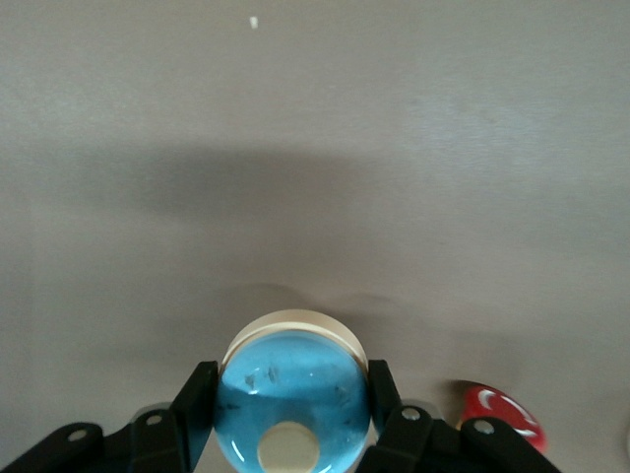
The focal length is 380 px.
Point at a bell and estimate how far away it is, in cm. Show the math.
Location: (292, 399)
Edge pixels: (217, 391), (368, 391)
Size in the image = 368 - 217 = 151 px
Actual size ≈ 5.3 cm
Depth = focal length × actual size / size in the image = 380 × 5.3 / 151 = 13.3 cm
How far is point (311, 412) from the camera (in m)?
0.12
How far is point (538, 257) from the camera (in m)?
0.18
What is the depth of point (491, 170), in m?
0.18
